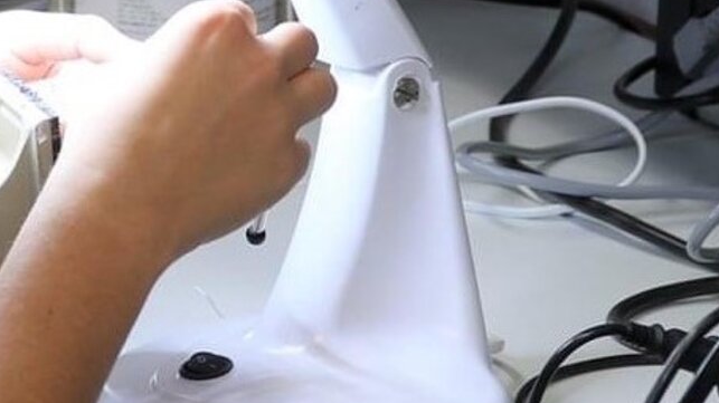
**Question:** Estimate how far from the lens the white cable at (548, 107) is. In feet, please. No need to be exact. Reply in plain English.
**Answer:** The distance from the camera to the white cable at (548, 107) is 8 ft.

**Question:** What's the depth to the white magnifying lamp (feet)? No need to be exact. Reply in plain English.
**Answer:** The z-distance from the camera to the white magnifying lamp is 7 ft.

